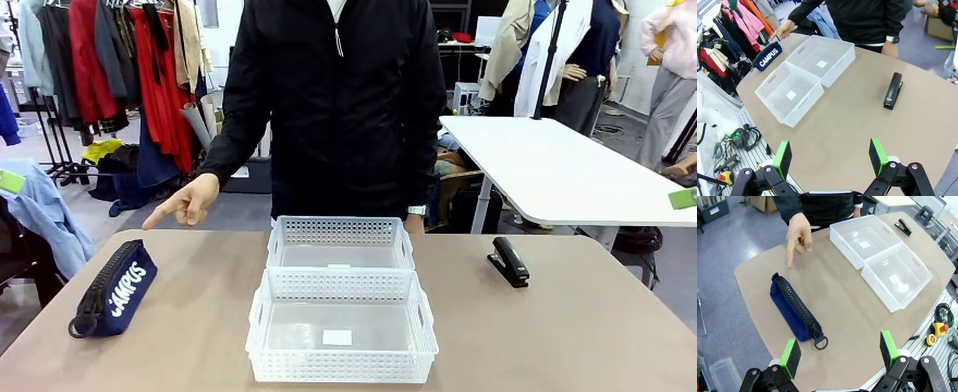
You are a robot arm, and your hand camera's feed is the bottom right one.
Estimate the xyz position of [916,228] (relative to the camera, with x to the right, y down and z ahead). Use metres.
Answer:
(0.631, -0.487, 0.850)

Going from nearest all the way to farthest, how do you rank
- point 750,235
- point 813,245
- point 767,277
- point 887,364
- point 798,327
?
point 887,364 → point 798,327 → point 767,277 → point 813,245 → point 750,235

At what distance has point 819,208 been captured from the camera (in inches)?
25.90

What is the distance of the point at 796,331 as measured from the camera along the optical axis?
0.420m

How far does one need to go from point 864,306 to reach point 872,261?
0.578ft

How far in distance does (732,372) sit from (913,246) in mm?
1711

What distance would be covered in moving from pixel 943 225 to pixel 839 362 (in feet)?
13.061

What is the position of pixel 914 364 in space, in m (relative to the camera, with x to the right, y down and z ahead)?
(0.063, 0.050, 0.088)

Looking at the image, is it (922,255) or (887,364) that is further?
(922,255)

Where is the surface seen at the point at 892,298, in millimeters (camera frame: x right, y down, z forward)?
(216, 6, 468)

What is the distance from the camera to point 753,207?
6.520 feet

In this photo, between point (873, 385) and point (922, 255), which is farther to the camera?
point (922, 255)

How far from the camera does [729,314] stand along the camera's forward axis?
4.102 feet

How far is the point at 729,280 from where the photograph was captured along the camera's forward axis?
1.401 m

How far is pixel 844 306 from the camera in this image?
50.3 cm

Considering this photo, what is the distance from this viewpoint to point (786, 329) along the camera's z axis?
437 mm

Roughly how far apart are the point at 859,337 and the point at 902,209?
10.916 feet

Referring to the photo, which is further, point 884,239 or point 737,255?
point 737,255

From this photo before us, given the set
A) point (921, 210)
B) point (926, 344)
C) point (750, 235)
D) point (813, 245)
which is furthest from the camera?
point (921, 210)

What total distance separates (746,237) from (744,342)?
136.1cm

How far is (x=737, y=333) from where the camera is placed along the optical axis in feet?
3.907

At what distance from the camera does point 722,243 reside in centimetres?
158.7

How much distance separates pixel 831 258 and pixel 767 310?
316mm
